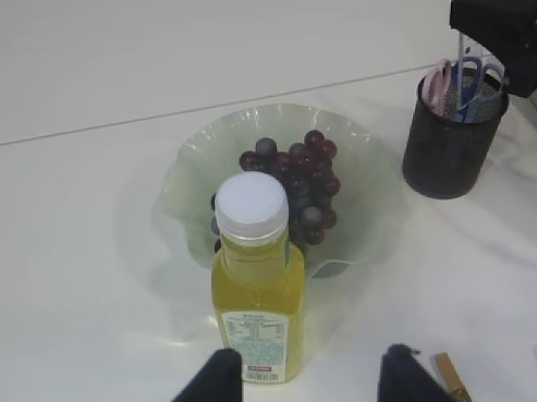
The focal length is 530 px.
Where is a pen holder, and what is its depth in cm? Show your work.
Location: (447, 149)
Opposite edges: (409, 133), (488, 149)
Apparent span = √((488 − 409)² + (149 − 133)²) = 81 px
Actual span ≈ 7.7 cm
Depth = focal length × actual span ÷ apparent span = 530 × 7.7 ÷ 81 = 50.4 cm
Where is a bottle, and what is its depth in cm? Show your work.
Location: (258, 277)
Opposite edges: (212, 277), (304, 277)
Apparent span = 304 − 212 = 92 px
Actual span ≈ 5.8 cm
Depth = focal length × actual span ÷ apparent span = 530 × 5.8 ÷ 92 = 33.4 cm
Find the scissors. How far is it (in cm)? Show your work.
Location: (437, 82)
Opposite edges: (430, 110), (441, 60)
Apparent span = √((441 − 430)² + (110 − 60)²) = 51 px
Actual span ≈ 5.0 cm
Depth = focal length × actual span ÷ apparent span = 530 × 5.0 ÷ 51 = 52.0 cm
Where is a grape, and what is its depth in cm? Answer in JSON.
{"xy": [314, 138], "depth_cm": 47.2}
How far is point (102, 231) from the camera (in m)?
0.53
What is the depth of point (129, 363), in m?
0.45
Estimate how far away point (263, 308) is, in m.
0.33
